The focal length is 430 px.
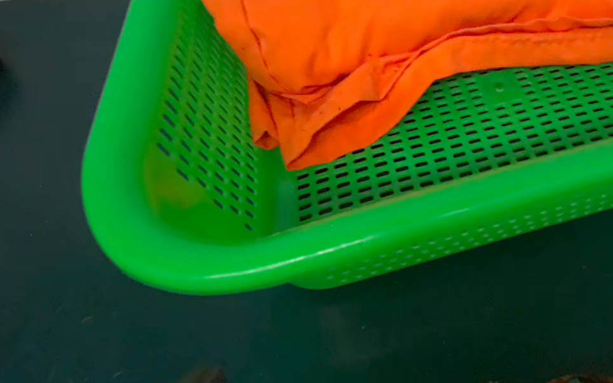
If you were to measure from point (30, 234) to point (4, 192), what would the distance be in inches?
1.78

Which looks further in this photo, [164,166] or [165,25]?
[165,25]

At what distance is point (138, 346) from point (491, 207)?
192 mm

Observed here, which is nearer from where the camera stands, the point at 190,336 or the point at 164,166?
the point at 164,166

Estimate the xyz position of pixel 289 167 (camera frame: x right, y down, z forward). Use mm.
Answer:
(-7, -14, 271)

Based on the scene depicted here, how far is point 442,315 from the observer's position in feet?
0.71

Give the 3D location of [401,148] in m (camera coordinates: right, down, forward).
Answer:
(0.061, -0.025, 0.264)

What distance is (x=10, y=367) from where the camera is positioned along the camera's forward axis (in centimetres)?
26.1

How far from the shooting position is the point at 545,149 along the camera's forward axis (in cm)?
23.4

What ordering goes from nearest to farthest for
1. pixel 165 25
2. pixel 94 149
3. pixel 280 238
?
pixel 280 238, pixel 94 149, pixel 165 25

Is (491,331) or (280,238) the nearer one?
(280,238)

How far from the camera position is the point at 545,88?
26.0 cm

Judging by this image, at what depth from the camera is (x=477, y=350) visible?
20.2 centimetres

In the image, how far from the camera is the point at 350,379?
212 mm

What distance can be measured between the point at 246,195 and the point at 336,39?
3.76 inches

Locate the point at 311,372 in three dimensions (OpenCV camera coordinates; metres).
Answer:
(0.005, 0.080, 0.218)

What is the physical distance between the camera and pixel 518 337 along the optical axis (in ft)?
0.65

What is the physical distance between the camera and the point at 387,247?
0.478 ft

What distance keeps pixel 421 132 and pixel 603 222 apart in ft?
0.39

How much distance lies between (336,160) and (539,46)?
0.483 feet

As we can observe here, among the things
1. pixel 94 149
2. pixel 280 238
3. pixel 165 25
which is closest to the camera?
pixel 280 238

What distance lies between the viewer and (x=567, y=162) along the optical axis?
135mm

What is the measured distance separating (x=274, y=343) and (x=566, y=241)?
0.538 feet
